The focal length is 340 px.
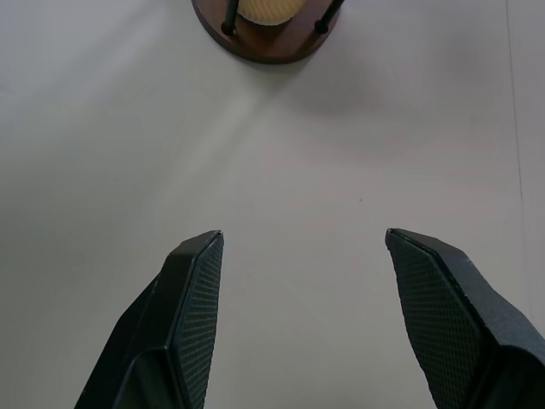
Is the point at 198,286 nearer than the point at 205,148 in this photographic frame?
Yes

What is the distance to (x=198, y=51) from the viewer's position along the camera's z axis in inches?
8.68

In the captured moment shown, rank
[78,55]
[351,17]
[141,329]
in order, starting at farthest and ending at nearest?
[351,17] > [78,55] > [141,329]

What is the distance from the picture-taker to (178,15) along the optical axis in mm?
219

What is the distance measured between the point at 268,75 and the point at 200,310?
194 mm

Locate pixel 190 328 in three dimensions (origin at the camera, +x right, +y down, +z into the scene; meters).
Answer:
(-0.016, 0.024, 0.066)

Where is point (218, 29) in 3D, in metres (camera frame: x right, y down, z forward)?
(-0.034, -0.112, 0.216)

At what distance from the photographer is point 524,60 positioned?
301 mm

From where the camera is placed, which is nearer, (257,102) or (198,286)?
(198,286)

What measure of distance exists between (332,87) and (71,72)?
0.550 ft

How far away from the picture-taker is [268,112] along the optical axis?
9.00 inches

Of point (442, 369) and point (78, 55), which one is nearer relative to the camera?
point (442, 369)

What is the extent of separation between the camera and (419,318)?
0.263 ft

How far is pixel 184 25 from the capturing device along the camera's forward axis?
22.0cm

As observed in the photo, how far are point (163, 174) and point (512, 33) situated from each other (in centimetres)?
32.3

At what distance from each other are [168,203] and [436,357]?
167mm

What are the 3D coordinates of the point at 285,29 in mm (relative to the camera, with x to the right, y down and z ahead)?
(9, -117, 227)

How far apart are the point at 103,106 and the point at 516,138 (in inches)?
12.76

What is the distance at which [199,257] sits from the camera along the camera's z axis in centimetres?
7.7

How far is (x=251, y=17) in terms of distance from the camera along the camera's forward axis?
0.708ft

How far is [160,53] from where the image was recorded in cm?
21.3

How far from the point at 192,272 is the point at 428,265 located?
2.03 inches

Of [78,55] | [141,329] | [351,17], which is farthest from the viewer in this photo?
[351,17]
